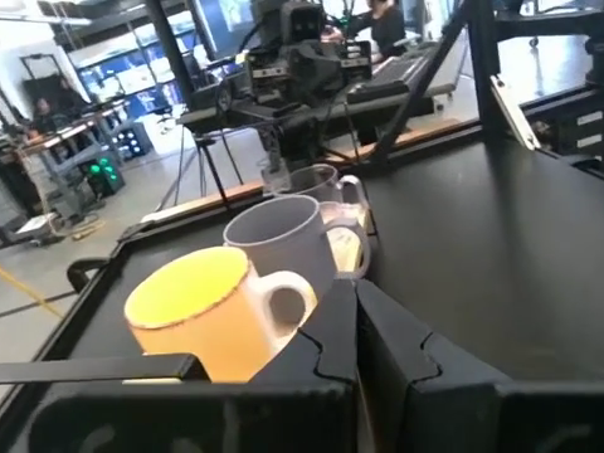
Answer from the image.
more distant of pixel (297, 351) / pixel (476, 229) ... pixel (476, 229)
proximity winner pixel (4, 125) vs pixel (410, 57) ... pixel (410, 57)
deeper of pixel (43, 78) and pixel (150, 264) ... pixel (43, 78)
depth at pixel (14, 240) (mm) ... 3896
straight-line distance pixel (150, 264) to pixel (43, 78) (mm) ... 4823
